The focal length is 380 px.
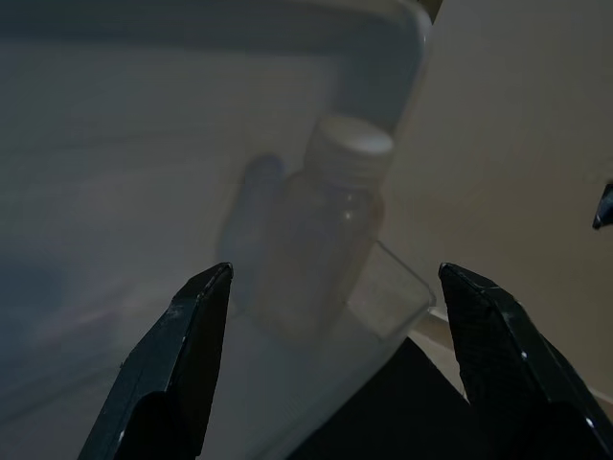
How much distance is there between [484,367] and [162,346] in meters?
0.066

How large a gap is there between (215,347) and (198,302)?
0.54 inches

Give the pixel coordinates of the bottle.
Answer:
(326, 240)

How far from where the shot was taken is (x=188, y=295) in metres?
0.086

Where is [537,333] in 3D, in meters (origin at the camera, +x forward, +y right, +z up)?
(0.076, 0.046, -0.020)

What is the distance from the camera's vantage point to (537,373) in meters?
0.067

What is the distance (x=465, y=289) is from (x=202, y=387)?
6.4 cm

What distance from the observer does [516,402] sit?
71mm

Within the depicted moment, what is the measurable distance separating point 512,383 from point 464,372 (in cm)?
1.9

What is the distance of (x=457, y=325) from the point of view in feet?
0.315

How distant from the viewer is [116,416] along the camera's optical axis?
61mm

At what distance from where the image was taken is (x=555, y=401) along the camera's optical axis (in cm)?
6.3

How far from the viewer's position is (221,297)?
97 millimetres

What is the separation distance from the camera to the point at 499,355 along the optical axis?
77mm

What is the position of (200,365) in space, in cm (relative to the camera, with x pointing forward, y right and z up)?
(7.8, -2.2, -2.7)
